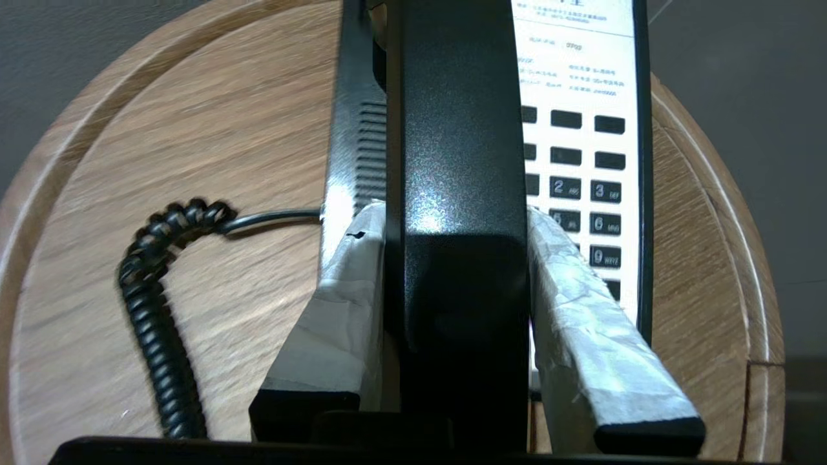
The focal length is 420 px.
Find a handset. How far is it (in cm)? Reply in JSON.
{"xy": [451, 130], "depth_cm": 10.0}
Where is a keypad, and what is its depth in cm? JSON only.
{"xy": [585, 186], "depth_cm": 19.8}
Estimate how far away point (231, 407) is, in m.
0.200
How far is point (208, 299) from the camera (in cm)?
20.7
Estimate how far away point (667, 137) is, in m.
0.262
